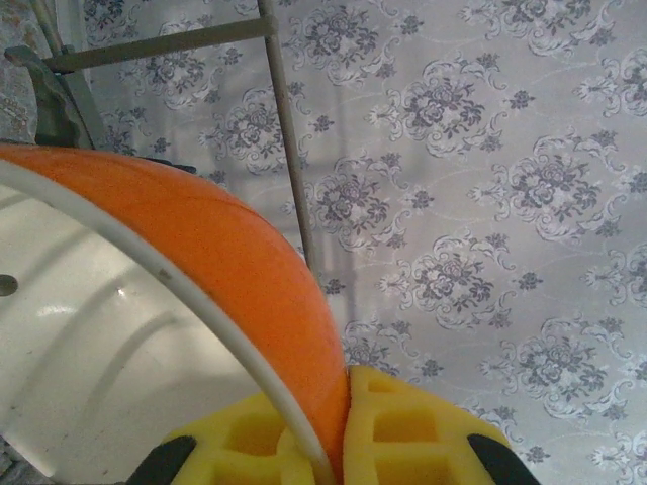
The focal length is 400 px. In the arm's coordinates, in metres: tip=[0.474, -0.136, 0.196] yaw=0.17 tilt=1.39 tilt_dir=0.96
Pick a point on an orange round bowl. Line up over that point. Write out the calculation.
Orange round bowl: at (172, 241)
Where the gripper would land: (28, 393)
Gap right in the image ~ -0.049 m, after correcting for the viewing angle (in raw pixels, the point is right of the landing spot)
Gap up in the image ~ 0.023 m
Image right, in the arm's axes = (cos(yaw), sin(yaw)) = (cos(0.17), sin(0.17)) = (0.986, 0.169)
Image up, in the arm's axes = (-sin(yaw), cos(yaw)) = (-0.169, 0.986)
Move = gap right * image right + gap up * image up = -0.049 * (0.986, 0.169) + 0.023 * (-0.169, 0.986) = (-0.052, 0.014) m
Target = tip + move = (0.474, -0.136) + (-0.052, 0.014) = (0.422, -0.122) m
Distance to move = sqrt((-0.052)**2 + 0.014**2) = 0.054 m
Lined up to begin with (within 0.02 m)? 0.054 >= 0.02, so no
